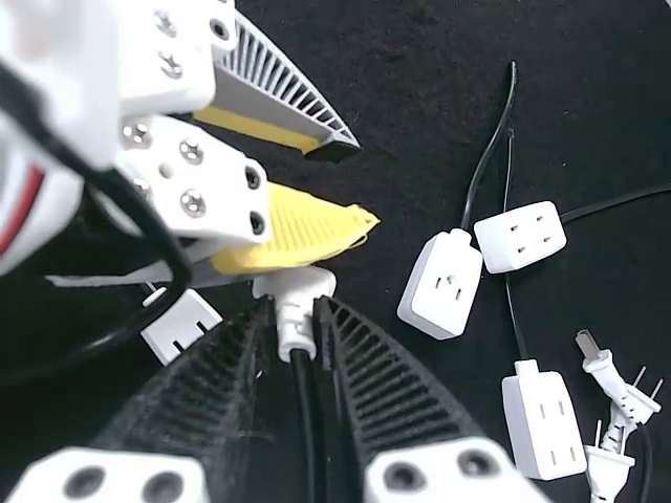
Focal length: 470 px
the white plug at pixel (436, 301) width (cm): 3.2
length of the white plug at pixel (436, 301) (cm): 5.6
